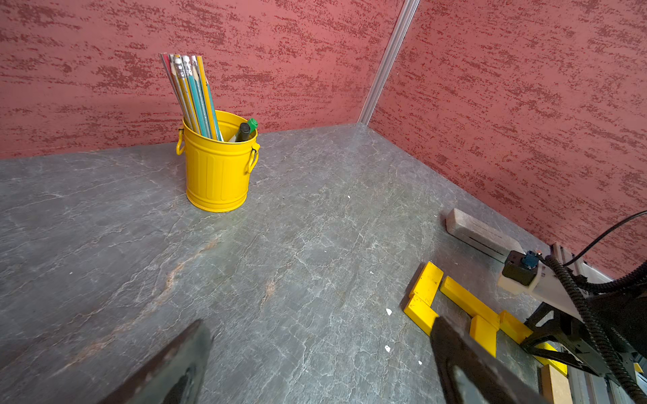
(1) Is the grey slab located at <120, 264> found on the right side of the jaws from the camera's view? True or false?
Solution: false
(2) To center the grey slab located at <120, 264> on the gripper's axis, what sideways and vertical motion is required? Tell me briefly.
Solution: Shift 22.9 centimeters to the left and 9.0 centimeters down.
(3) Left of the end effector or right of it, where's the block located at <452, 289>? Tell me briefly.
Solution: Going by the photo, right.
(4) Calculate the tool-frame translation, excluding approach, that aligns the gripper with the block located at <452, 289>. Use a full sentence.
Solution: It's 22.0 centimeters to the right and 20.9 centimeters down in the gripper's frame.
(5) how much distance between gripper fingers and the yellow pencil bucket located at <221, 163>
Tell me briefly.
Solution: Roughly 26.9 centimeters.
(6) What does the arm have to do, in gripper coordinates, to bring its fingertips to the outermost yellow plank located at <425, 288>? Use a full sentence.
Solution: Move the gripper 16.7 centimeters to the right, 19.5 centimeters down and 20.2 centimeters forward.
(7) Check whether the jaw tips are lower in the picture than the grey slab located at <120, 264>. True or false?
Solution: True.
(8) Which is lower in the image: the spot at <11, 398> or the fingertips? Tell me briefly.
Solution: In the image, the spot at <11, 398> appears lower than the fingertips.
